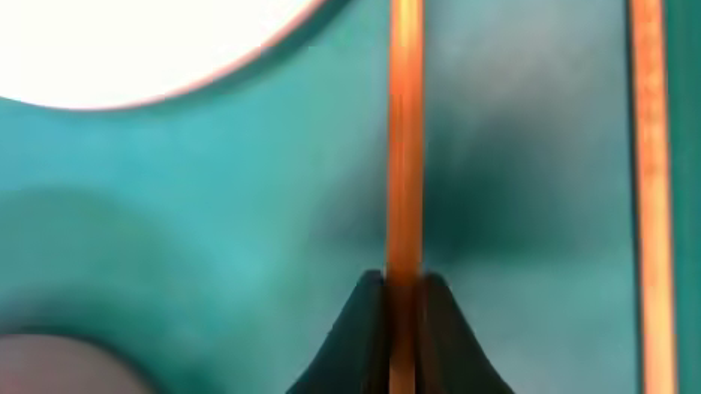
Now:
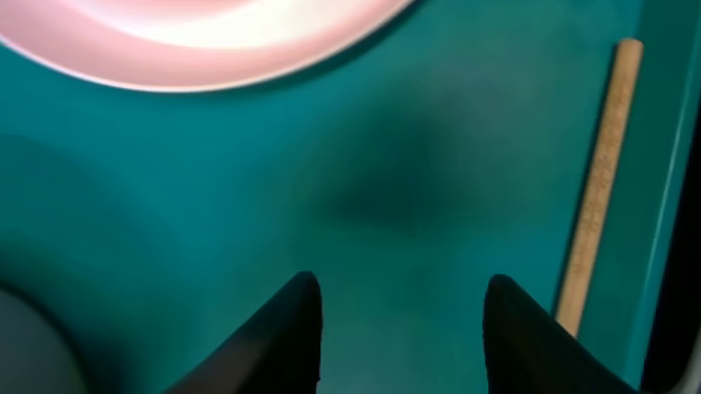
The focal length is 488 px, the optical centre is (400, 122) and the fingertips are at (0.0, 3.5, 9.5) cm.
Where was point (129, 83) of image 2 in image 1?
[115, 102]
